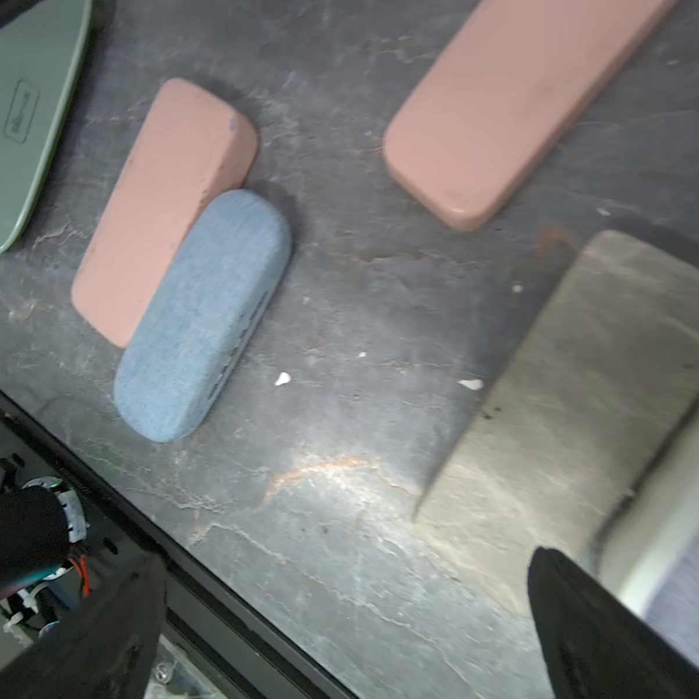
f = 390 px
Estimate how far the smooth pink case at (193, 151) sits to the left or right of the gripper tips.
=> For the smooth pink case at (193, 151): 98 millimeters to the left.
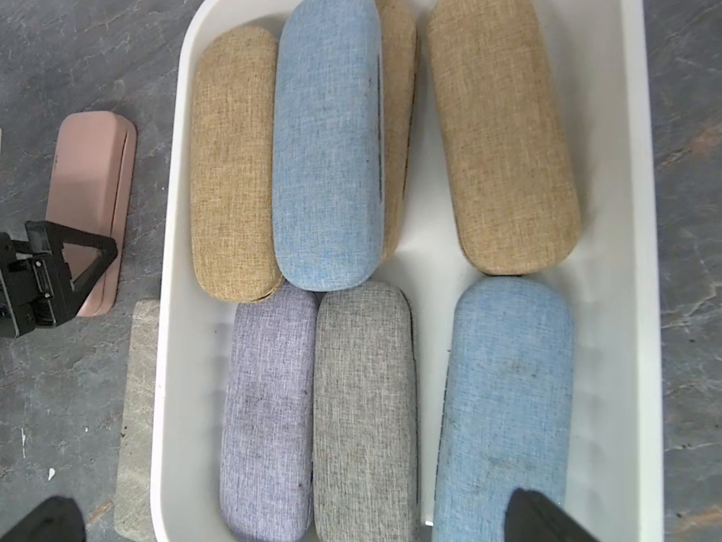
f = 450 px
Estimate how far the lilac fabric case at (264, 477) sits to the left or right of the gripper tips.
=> For the lilac fabric case at (264, 477): 20 millimeters to the left.
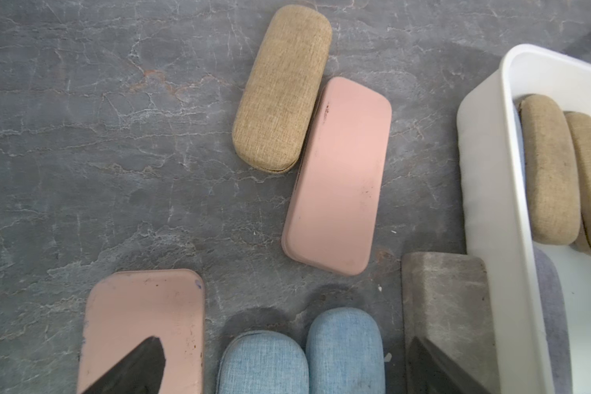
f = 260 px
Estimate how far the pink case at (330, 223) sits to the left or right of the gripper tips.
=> For the pink case at (330, 223): 34 millimeters to the right.
